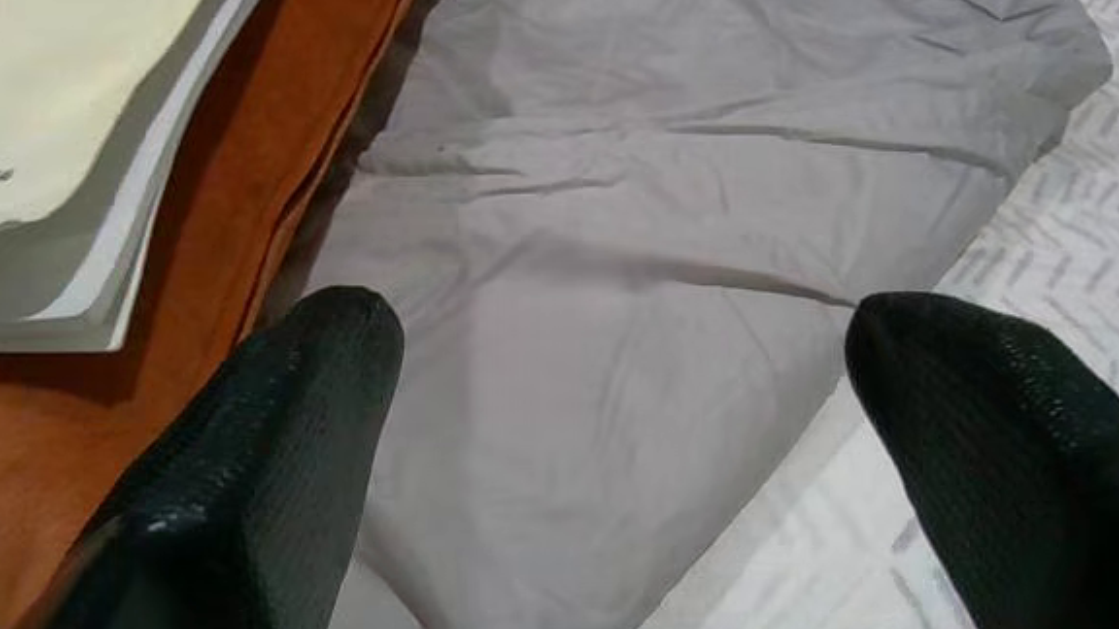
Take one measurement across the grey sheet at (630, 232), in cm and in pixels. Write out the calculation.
Physical size: about 31.1 cm
Edge pixels: (327, 232), (976, 232)
Apparent size = 976 - 327 = 649 px
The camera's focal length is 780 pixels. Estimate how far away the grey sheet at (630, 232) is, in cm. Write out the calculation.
Distance from the camera = focal length * physical size / apparent size = 780 * 31.1 / 649 = 37.4 cm
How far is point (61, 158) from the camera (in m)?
0.196
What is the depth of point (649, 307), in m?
0.326
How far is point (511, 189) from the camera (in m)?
0.360
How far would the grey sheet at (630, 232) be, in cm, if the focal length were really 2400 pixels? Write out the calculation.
Distance from the camera = focal length * physical size / apparent size = 2400 * 31.1 / 649 = 115.0 cm
